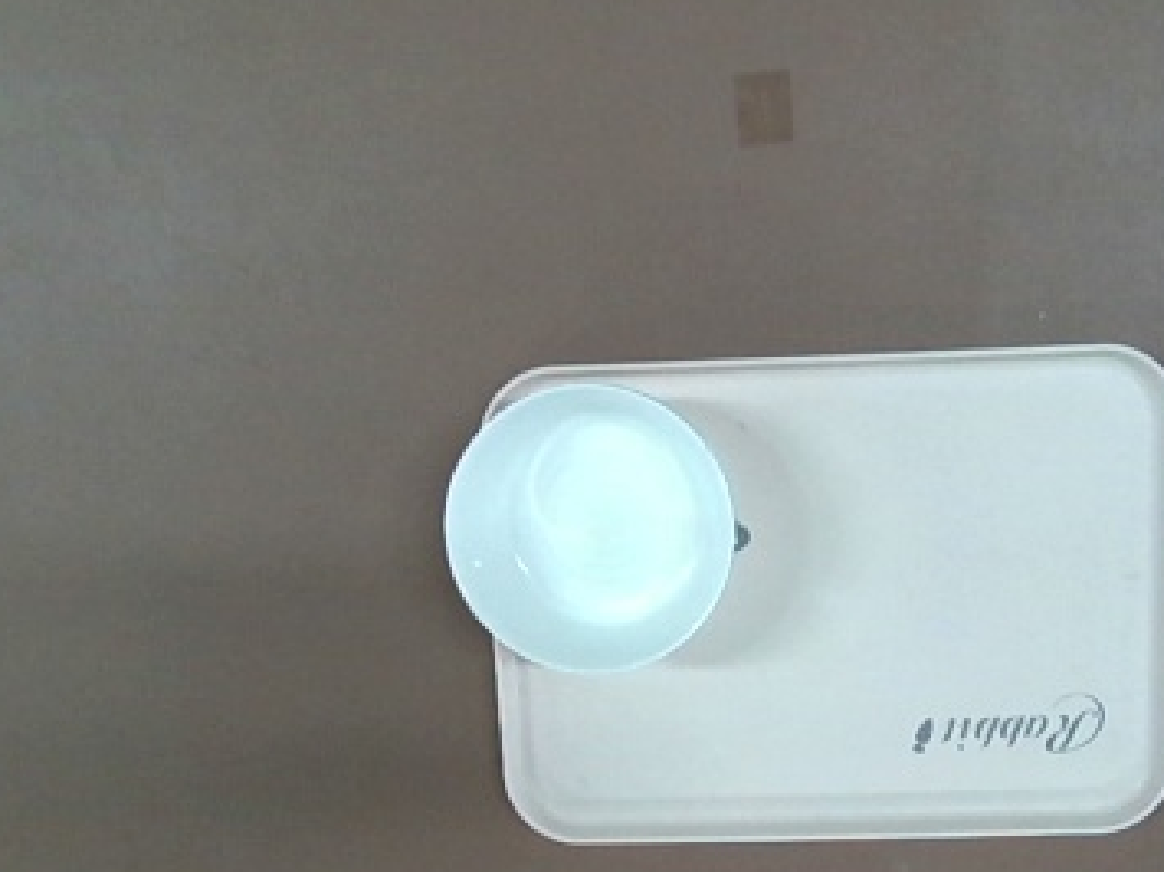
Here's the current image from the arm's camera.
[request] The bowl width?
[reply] about 120 millimeters
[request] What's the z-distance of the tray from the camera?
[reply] about 572 millimeters
